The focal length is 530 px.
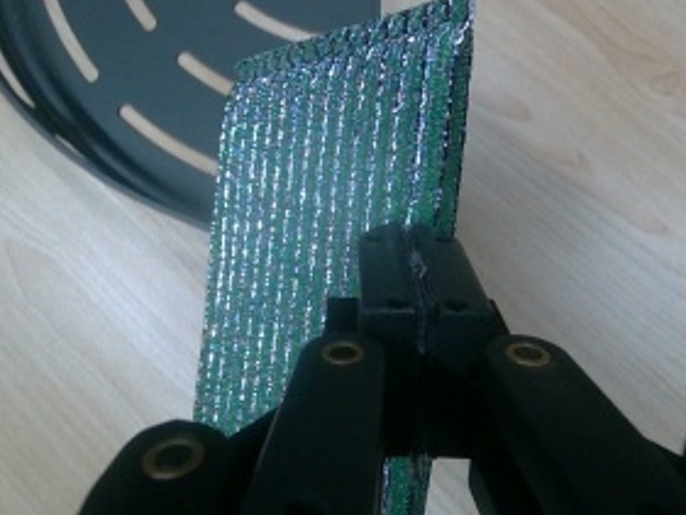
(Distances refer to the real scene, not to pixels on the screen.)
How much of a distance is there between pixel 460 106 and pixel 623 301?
17.7 centimetres

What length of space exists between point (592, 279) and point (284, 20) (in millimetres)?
199

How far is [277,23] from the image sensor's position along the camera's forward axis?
0.270m

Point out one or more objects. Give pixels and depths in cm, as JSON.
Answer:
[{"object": "green-silver sheet", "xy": [323, 233], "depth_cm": 14.9}]

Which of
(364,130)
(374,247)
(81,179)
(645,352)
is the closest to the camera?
(374,247)

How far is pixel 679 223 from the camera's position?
247mm

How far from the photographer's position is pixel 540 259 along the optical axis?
25.0 centimetres

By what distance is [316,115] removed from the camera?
155mm

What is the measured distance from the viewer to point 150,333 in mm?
259

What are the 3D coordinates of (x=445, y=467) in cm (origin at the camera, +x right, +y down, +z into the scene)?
(4.7, 9.6, 24.4)

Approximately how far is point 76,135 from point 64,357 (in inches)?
4.37

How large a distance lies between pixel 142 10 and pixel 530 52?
202 mm

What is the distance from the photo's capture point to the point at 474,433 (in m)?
0.078

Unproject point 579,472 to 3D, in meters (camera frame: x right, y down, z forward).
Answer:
(0.023, 0.021, 0.052)

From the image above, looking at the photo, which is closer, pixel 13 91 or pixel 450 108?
pixel 450 108

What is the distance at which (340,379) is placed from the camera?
69 mm

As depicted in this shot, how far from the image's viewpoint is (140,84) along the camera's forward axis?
0.272m

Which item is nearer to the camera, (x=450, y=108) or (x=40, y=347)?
(x=450, y=108)
